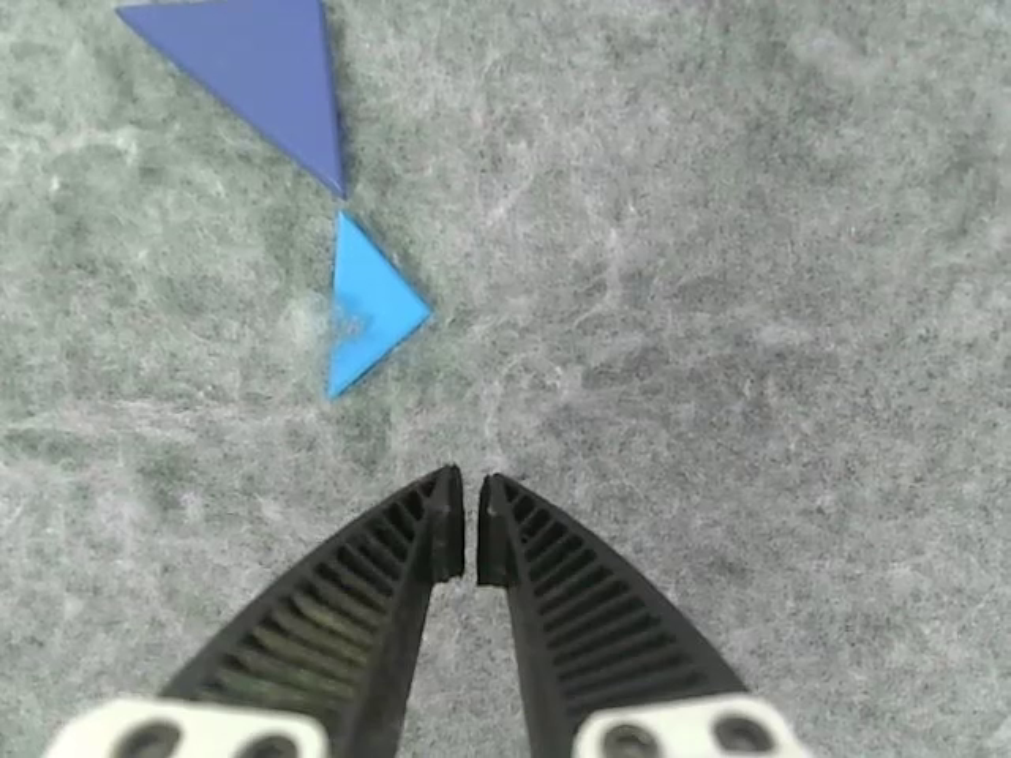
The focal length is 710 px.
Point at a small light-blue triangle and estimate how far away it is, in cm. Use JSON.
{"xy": [367, 316], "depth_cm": 18.2}
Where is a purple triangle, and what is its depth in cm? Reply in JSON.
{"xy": [261, 65], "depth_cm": 17.5}
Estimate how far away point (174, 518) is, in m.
0.184
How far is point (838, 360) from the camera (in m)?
0.202
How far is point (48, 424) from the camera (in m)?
0.180
